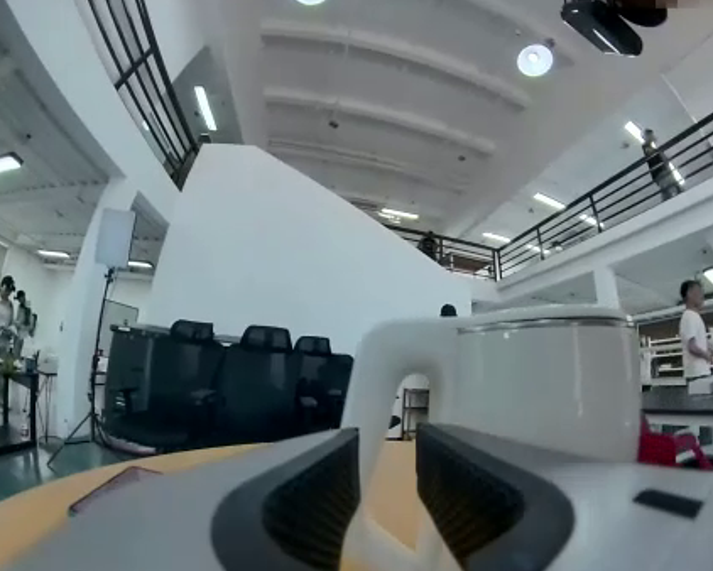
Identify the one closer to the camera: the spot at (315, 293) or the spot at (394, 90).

spot at (315, 293)

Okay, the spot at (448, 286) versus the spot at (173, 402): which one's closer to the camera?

spot at (173, 402)

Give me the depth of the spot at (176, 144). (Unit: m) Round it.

2.9

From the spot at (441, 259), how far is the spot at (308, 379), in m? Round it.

4.7

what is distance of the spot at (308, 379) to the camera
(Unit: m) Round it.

2.2

